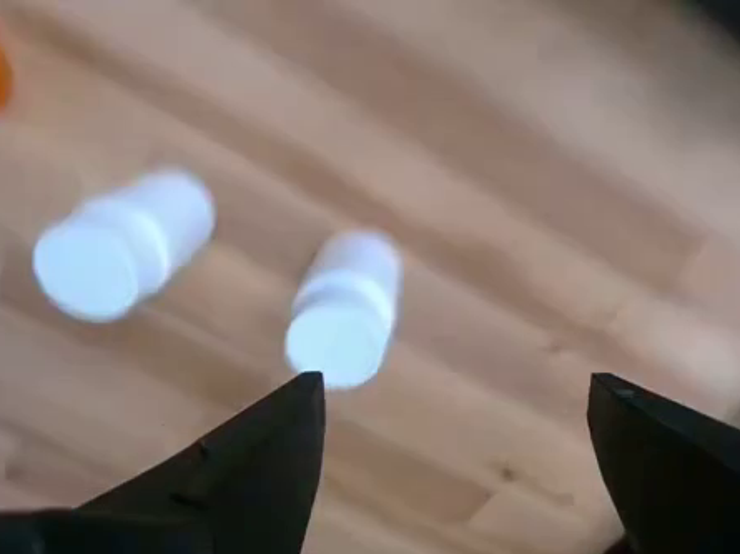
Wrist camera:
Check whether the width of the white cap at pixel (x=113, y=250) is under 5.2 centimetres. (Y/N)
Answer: Y
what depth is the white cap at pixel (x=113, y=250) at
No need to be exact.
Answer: approximately 18 centimetres
